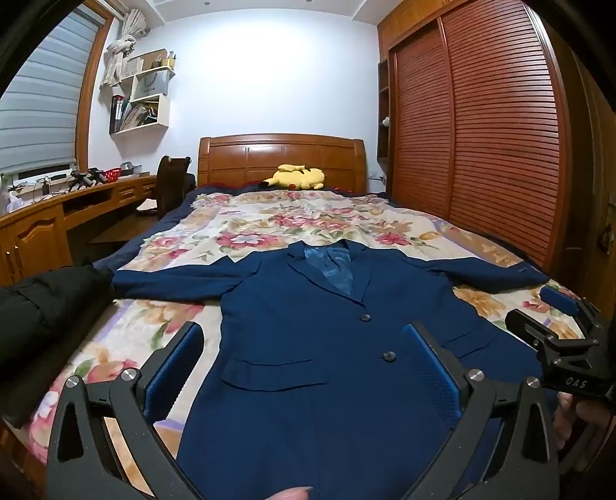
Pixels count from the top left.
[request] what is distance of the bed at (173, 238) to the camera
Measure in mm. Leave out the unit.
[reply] 703
